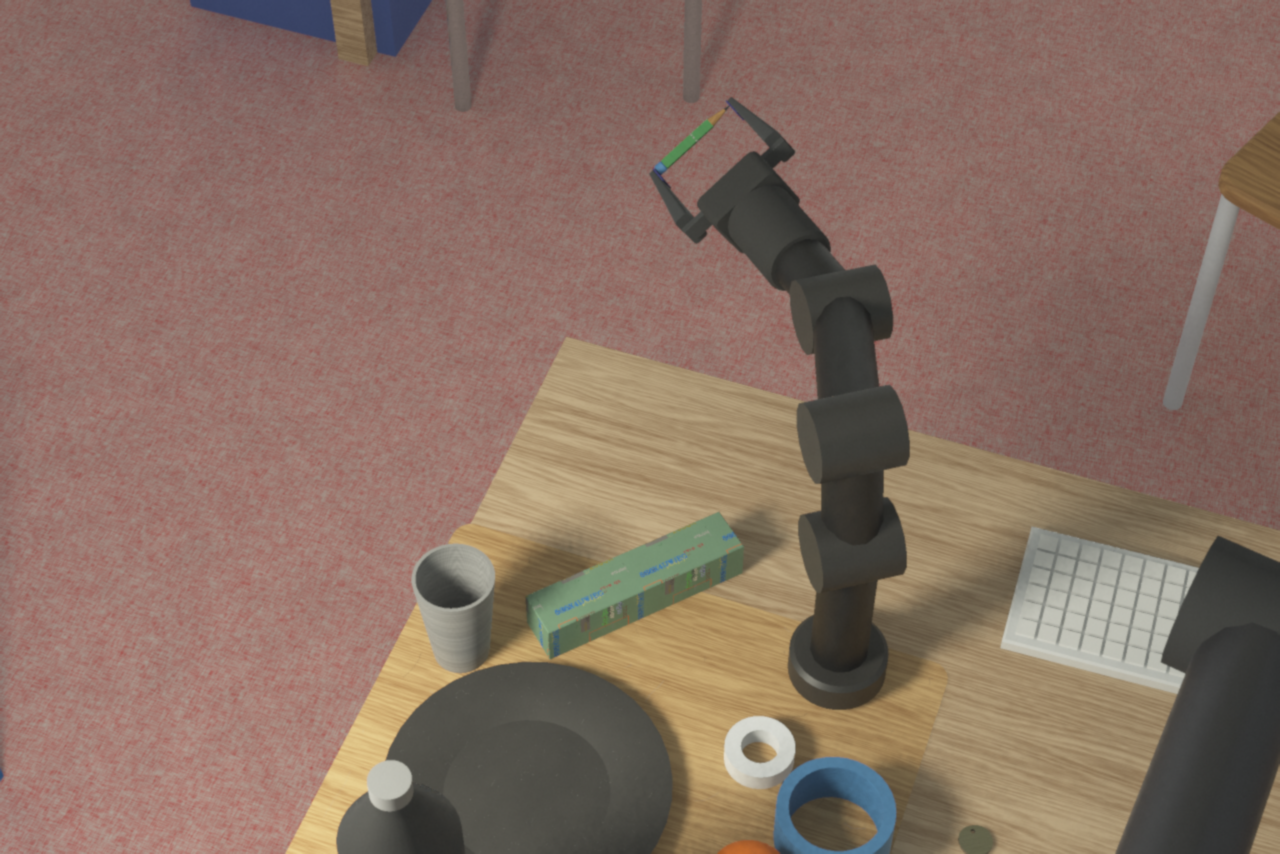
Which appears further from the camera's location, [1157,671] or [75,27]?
[75,27]

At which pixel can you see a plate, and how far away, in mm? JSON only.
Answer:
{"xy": [541, 761], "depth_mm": 1837}

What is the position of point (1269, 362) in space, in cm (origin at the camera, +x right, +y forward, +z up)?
(94.5, 330.6, 9.7)

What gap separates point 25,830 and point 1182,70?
7.305 feet

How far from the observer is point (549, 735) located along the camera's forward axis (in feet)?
6.080

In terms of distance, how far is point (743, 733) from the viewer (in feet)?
6.026

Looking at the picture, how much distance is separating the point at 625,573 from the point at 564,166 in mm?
1755

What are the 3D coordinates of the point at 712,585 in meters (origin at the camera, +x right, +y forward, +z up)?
(0.064, 1.951, -0.140)

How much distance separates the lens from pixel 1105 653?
1.889 metres

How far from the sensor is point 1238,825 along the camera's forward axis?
1.266 meters

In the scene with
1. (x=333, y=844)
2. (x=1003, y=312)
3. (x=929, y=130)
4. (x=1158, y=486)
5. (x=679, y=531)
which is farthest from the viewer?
(x=929, y=130)

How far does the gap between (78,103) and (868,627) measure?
2.276 metres

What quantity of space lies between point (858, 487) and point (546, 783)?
0.375 m

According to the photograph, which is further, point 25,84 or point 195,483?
point 25,84

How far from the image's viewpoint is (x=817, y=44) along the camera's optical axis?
148.10 inches

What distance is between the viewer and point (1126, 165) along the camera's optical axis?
357.4 cm

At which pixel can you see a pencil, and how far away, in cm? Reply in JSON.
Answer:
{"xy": [688, 142], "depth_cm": 202.0}

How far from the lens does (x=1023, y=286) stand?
340.5 cm

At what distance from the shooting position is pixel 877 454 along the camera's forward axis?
5.448 ft
